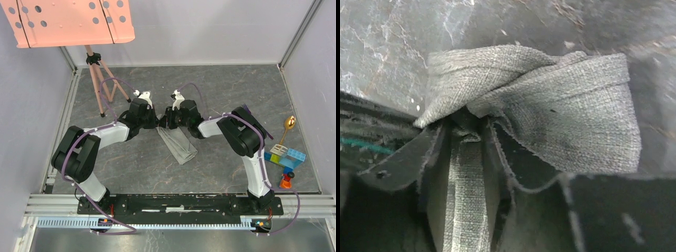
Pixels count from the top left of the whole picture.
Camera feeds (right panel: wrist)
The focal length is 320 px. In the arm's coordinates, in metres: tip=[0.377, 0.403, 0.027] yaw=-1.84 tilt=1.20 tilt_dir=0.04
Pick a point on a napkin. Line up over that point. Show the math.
Napkin: at (555, 101)
Spot straight below the gripper: (486, 117)
Gap right in the picture ≈ 0.044 m
Gap up in the picture ≈ 0.004 m
Picture right, in the arm's axes = (cos(yaw), sin(yaw)) = (cos(-1.84), sin(-1.84)) = (-0.266, -0.964)
Picture up, in the arm's axes = (-sin(yaw), cos(yaw)) = (0.964, -0.266)
Move = gap right × picture right + gap up × picture up = 0.044 × (-0.266, -0.964) + 0.004 × (0.964, -0.266) = (-0.008, -0.043) m
Target = tip + move = (0.377, 0.403) + (-0.008, -0.043) = (0.369, 0.360) m
Length of the move = √((-0.008)² + (-0.043)²) = 0.044 m
Lined up already (within 0.02 m)? 0.044 ≥ 0.02, so no
